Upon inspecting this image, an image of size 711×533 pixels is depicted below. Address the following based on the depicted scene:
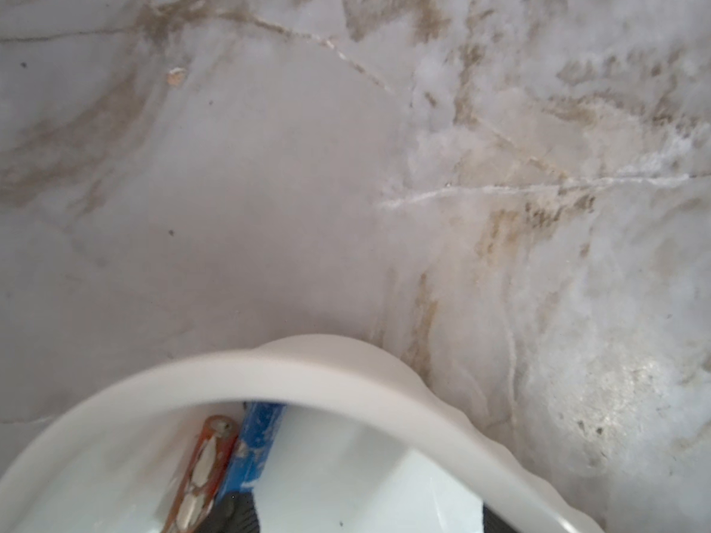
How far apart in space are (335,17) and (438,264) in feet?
0.227

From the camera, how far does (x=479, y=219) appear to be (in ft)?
0.372

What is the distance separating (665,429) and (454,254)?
8.0cm

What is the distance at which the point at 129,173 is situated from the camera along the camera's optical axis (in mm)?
119

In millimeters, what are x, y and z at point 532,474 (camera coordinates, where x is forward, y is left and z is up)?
(118, -54, -60)

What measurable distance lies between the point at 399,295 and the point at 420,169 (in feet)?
0.112

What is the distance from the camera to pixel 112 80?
117 mm

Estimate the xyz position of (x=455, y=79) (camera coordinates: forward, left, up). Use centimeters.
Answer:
(11.1, -2.7, 4.8)

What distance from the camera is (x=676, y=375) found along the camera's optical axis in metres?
0.113

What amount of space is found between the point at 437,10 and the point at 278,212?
0.067 metres

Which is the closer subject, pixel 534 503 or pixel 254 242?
pixel 534 503

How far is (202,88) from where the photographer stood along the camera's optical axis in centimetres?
11.6

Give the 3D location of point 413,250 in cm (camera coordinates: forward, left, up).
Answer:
(11.5, -1.7, 0.4)

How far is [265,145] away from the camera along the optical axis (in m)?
0.116

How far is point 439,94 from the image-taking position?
4.38 inches

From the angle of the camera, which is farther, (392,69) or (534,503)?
(392,69)

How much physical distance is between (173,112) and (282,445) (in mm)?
96

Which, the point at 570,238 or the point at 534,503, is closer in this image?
the point at 534,503

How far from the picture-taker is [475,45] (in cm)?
10.9

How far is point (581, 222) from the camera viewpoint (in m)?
0.111

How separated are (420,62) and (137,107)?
0.263 ft
